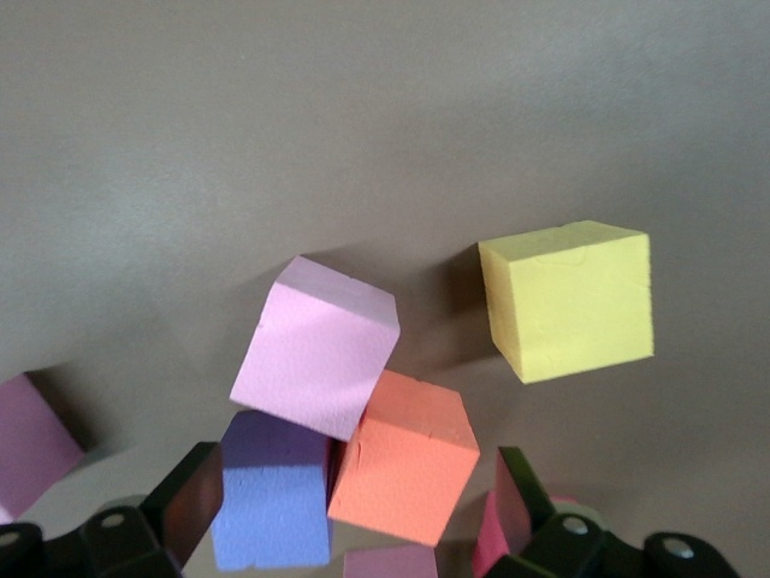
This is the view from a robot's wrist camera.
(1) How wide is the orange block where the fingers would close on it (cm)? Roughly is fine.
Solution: 6 centimeters
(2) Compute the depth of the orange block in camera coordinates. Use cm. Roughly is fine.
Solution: 23 centimeters
